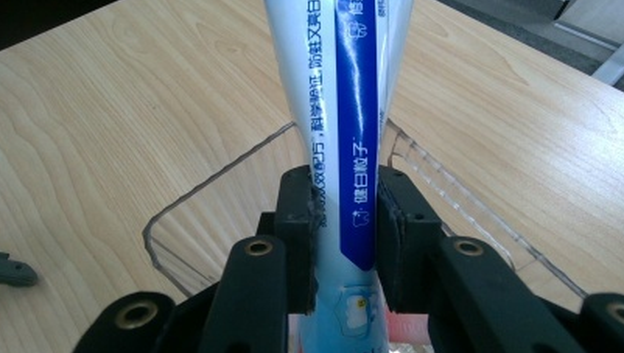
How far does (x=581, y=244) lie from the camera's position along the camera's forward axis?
209mm

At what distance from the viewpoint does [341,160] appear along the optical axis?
0.266 feet

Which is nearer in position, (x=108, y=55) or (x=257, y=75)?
(x=257, y=75)

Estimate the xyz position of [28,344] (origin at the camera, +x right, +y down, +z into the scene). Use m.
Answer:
(-0.160, 0.095, 0.191)

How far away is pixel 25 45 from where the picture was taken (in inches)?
13.28

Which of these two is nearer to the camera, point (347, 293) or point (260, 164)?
point (347, 293)

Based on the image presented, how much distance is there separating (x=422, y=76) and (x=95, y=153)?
27.4cm

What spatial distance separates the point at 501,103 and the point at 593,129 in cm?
6.7

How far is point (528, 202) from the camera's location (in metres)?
0.225

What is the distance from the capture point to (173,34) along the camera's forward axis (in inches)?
13.22

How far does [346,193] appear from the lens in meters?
0.082

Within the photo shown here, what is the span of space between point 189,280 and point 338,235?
158mm

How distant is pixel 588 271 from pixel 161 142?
11.90 inches

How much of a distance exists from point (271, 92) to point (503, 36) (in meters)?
0.225

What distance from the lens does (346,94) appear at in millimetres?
78

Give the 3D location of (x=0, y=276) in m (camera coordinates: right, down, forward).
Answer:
(-0.173, 0.055, 0.188)

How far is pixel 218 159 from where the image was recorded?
254mm

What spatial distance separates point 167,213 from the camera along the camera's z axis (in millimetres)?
231

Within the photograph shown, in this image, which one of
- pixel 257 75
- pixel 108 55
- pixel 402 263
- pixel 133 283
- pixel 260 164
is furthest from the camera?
pixel 108 55

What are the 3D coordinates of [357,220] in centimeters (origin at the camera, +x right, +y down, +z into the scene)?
(1.1, 1.0, 8.2)

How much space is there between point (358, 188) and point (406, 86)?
231 millimetres

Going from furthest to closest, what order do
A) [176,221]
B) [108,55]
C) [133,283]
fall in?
[108,55], [176,221], [133,283]

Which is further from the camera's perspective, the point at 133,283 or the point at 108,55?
the point at 108,55
